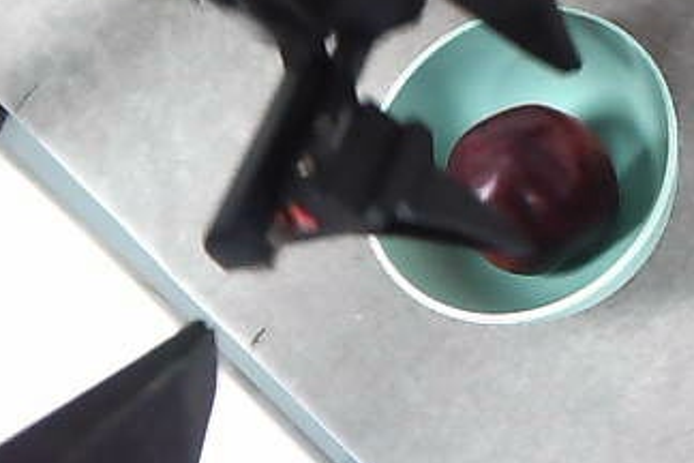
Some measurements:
Query: Would the bowl at [470, 76] be too far for the gripper if its fingertips can move just 40 cm?
Result: no
Query: Which way, up or down in the image, would the plum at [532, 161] have to slide to end up at the bowl at [470, 76]?
Result: up
Query: Which side should the gripper move toward to increase its distance from the plum?
Result: left
